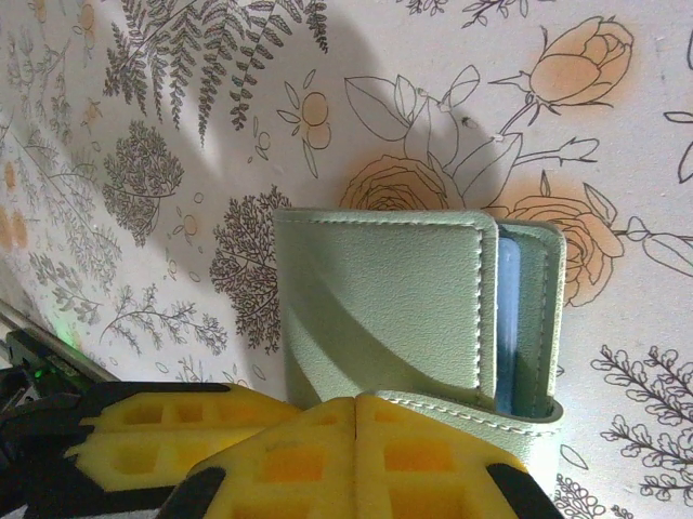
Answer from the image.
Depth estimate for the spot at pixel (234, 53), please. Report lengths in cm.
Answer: About 14.7 cm.
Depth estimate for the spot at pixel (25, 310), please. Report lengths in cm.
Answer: About 33.4 cm.
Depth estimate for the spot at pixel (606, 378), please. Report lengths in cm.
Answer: About 9.3 cm.
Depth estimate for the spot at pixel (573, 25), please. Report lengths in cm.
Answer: About 8.6 cm.
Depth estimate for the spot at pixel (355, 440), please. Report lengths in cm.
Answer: About 7.1 cm.
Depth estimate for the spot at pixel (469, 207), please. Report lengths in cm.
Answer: About 10.6 cm.
